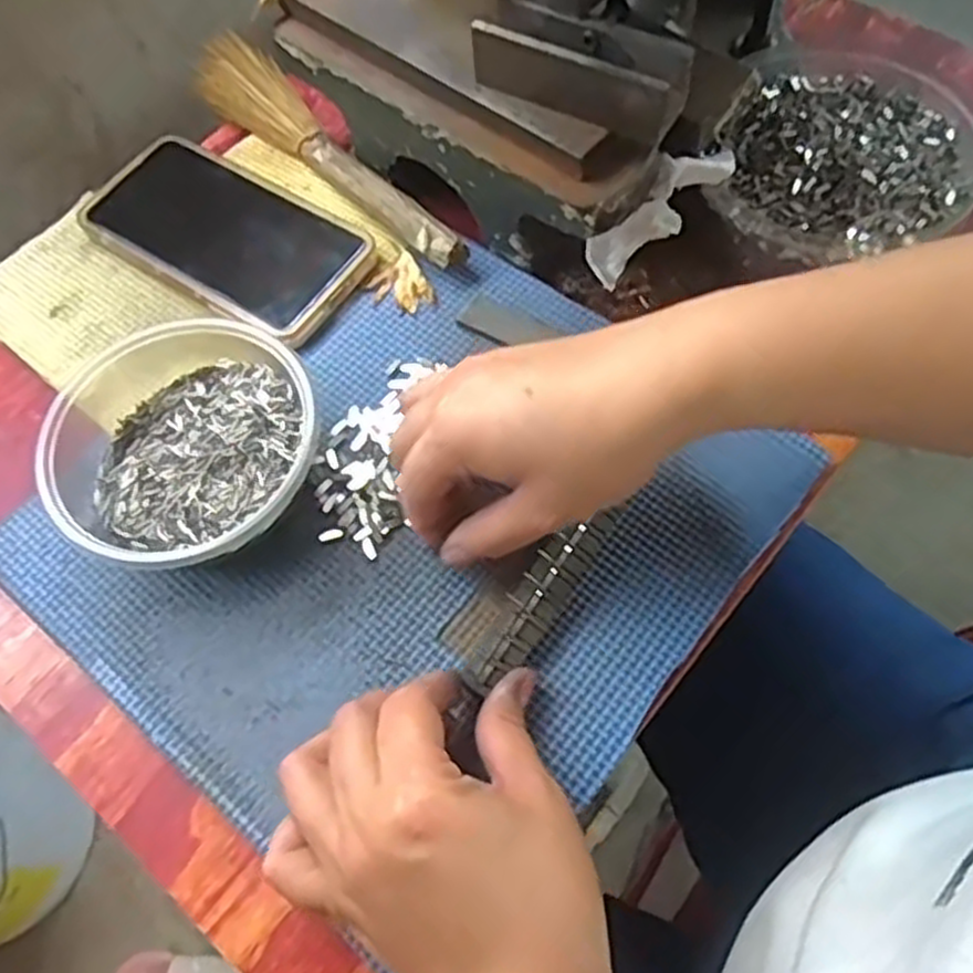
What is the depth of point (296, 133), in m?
0.454
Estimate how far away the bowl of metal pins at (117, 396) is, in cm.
37.1
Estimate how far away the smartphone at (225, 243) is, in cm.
44.5
